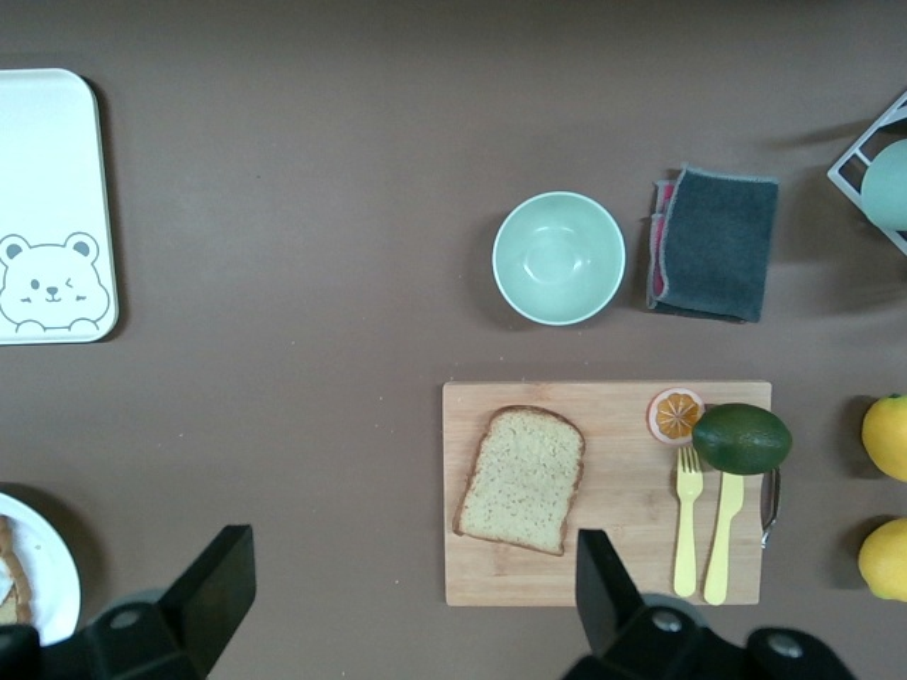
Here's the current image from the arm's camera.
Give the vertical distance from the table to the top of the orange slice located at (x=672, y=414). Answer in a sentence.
The top of the orange slice located at (x=672, y=414) is 18 mm above the table.

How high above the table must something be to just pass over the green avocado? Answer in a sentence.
The top of the green avocado is 75 mm above the table.

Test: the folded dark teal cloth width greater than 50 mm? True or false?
true

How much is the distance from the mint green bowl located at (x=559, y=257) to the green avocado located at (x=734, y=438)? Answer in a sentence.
The estimated distance from the green avocado located at (x=734, y=438) to the mint green bowl located at (x=559, y=257) is 233 mm.

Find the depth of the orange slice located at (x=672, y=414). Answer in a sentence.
Seen from the camera, the orange slice located at (x=672, y=414) lies at a depth of 548 mm.

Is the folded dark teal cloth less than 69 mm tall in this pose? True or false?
true

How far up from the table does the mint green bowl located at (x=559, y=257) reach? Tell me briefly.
The mint green bowl located at (x=559, y=257) stands 49 mm high.

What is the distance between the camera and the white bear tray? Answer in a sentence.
The white bear tray has a depth from the camera of 562 mm.

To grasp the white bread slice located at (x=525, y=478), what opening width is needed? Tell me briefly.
The white bread slice located at (x=525, y=478) measures 108 mm across.

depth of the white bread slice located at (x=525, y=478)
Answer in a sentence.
From the viewpoint of this photo, the white bread slice located at (x=525, y=478) is 546 mm away.

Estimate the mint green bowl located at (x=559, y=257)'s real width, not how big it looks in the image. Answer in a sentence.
A gripper closing on the mint green bowl located at (x=559, y=257) needs an opening of about 119 mm.

